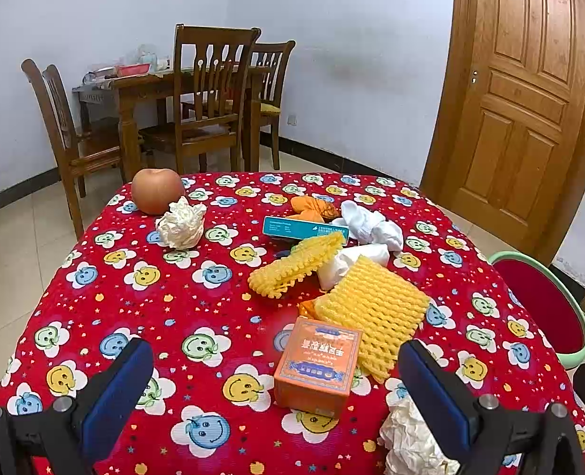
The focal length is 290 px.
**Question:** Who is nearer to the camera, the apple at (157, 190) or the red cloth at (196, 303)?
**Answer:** That's the red cloth.

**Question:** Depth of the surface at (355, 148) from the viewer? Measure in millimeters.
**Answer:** The depth is 1948 millimeters.

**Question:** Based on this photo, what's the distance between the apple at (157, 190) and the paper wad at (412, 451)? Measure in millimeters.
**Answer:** It comes to 384 millimeters.

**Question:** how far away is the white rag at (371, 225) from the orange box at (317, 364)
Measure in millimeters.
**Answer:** It comes to 207 millimeters.

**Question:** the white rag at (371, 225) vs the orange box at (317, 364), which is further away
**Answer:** The white rag is deeper.

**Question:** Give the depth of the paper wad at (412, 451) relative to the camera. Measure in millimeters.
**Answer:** It's 122 millimeters away.

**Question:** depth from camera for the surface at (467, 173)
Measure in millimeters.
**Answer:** The surface at (467, 173) sits about 1625 millimeters away.

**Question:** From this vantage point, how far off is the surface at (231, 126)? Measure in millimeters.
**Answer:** It's about 1380 millimeters away.

